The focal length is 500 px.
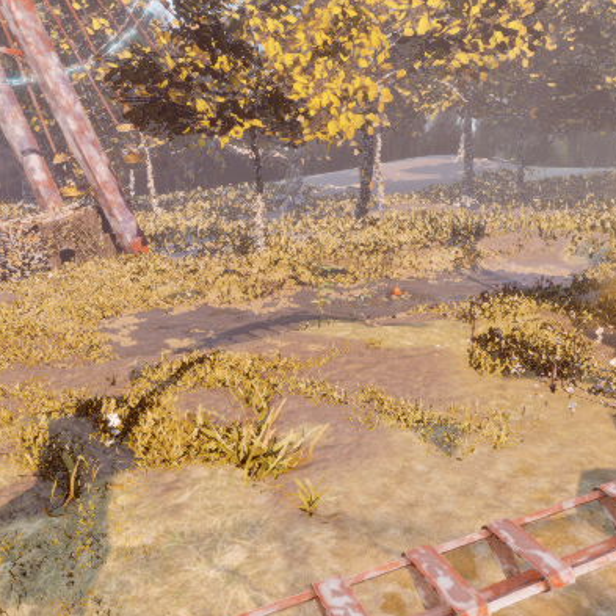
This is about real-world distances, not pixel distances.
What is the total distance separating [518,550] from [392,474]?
26.6 feet

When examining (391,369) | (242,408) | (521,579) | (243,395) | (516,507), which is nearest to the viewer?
(521,579)

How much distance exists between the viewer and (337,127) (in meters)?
27.9

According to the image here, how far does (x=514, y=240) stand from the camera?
113 feet

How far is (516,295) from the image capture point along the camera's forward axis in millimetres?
19076

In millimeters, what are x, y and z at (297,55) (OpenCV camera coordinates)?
(-530, -11862, 24366)

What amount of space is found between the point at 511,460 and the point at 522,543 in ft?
29.4

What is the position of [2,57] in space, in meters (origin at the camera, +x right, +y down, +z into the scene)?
(-32.64, -26.60, 54.40)

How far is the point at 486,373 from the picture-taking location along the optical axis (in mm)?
13378

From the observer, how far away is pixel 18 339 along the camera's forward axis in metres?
17.2

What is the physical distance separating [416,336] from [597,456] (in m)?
7.77

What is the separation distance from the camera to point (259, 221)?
29.7 m

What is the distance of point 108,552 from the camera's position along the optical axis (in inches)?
281

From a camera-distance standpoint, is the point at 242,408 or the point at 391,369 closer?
the point at 242,408

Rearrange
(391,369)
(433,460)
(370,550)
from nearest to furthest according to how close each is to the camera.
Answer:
(370,550)
(433,460)
(391,369)

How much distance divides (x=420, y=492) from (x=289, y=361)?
671 centimetres

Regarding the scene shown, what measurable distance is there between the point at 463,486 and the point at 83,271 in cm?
2683

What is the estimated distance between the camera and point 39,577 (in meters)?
6.72

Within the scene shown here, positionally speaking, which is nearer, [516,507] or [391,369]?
[516,507]

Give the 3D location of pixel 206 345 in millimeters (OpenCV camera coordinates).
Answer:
(-3720, 1418, 18186)

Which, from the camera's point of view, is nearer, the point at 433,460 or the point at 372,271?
the point at 433,460

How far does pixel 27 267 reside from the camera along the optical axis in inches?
1188

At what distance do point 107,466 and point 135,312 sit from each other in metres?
14.5
